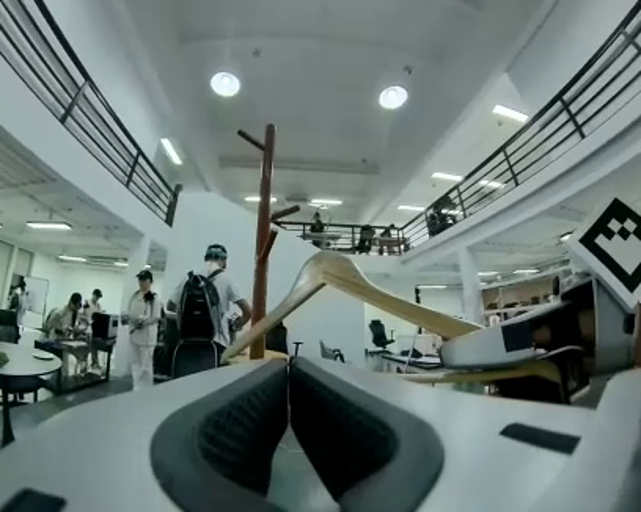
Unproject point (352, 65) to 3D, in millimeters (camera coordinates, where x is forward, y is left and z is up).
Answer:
(4140, -781, 3969)

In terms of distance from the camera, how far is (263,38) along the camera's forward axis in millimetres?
3471

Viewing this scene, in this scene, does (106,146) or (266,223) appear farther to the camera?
(106,146)

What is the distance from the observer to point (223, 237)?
15.521ft

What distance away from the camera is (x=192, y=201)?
188.57 inches

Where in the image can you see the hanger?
[368, 292]

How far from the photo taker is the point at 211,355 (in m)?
1.552

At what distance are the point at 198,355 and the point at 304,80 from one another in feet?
18.018

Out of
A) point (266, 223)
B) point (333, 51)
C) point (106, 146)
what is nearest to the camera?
point (266, 223)

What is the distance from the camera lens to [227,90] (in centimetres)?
386.2

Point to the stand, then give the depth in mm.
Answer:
[263,237], 575 mm

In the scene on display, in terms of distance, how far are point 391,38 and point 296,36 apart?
1861 millimetres

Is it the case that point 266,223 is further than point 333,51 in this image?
No

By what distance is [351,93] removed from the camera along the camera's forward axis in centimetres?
478.2

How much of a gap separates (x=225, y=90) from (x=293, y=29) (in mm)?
1789

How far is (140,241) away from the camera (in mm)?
3647

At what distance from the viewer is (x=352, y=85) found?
15.065 ft

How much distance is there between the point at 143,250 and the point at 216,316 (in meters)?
3.170

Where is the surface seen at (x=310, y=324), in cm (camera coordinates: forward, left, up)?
(473.7, 19.2, -139.2)
